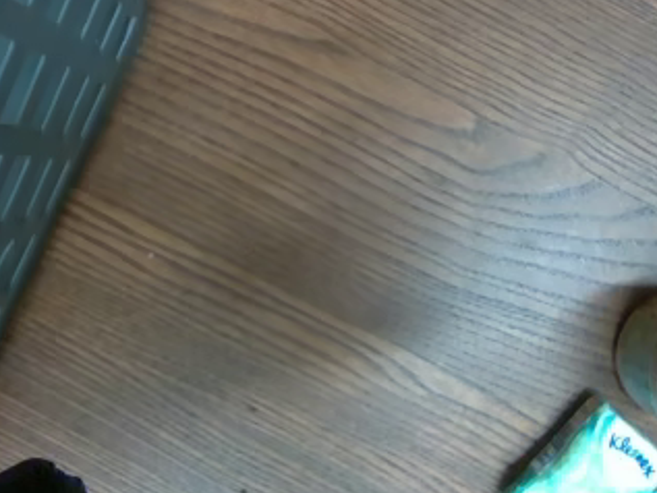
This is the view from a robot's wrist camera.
sensor-to-surface at (187, 112) distance: 34.5 cm
the surface at (61, 27)-the surface at (249, 222) closer to camera: the surface at (61, 27)
range to the surface at (363, 154): 33.9 cm
camera-to-surface at (461, 392) distance: 34.1 cm
